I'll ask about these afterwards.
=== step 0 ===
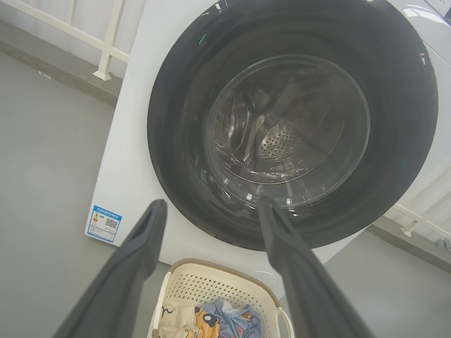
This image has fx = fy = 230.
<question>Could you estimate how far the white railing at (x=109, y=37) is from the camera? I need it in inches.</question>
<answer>37.8 inches</answer>
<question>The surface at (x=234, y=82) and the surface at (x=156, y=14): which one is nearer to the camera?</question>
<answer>the surface at (x=156, y=14)</answer>
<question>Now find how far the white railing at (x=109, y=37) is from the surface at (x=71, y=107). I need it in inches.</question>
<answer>13.5 inches</answer>
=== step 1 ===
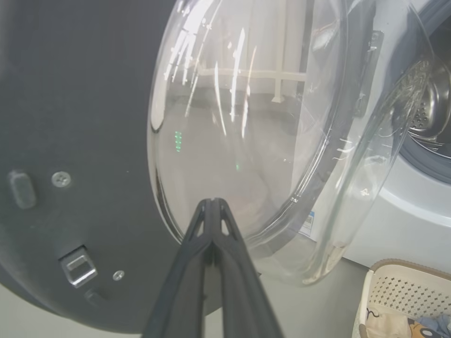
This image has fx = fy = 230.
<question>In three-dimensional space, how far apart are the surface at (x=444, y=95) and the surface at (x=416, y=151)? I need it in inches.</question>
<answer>11.9 inches</answer>
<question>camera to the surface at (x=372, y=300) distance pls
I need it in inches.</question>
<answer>18.3 inches</answer>
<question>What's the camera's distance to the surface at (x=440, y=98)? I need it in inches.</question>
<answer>22.1 inches</answer>
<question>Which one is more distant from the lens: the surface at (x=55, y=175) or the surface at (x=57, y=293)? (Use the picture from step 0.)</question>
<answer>the surface at (x=55, y=175)</answer>
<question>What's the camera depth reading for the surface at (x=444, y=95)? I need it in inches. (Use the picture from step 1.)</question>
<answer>21.8 inches</answer>
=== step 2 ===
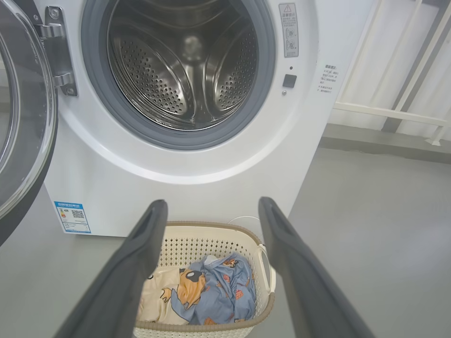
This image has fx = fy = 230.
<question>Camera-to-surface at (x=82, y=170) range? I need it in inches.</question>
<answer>18.5 inches</answer>
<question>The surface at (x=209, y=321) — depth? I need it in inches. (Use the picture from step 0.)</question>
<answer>19.8 inches</answer>
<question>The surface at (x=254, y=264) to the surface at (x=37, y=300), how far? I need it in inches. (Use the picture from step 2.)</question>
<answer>17.7 inches</answer>
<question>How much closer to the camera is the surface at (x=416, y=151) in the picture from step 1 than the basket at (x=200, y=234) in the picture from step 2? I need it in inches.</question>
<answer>5.8 inches</answer>
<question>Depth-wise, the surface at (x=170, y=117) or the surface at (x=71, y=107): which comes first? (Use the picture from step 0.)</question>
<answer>the surface at (x=170, y=117)</answer>
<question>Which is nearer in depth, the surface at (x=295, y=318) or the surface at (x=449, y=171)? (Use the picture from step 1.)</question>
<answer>the surface at (x=449, y=171)</answer>
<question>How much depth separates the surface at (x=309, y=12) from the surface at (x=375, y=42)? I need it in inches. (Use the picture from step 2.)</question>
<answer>30.7 inches</answer>
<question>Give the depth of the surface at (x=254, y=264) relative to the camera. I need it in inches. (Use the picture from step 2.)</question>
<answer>19.8 inches</answer>
